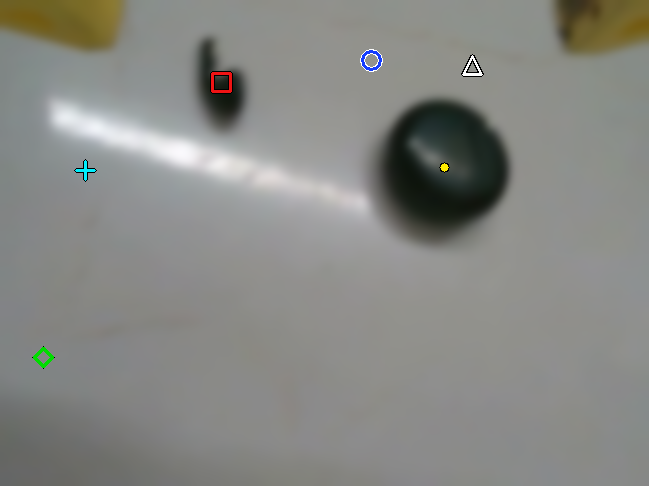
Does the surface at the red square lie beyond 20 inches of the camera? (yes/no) no
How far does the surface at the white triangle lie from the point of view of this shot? around 10.0 inches
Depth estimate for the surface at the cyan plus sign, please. around 7.4 inches
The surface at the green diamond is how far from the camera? around 6.6 inches
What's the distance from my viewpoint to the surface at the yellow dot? around 8.2 inches
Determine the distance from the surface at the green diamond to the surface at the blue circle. around 6.4 inches
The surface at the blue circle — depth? around 9.3 inches
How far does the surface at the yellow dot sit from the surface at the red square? around 3.4 inches
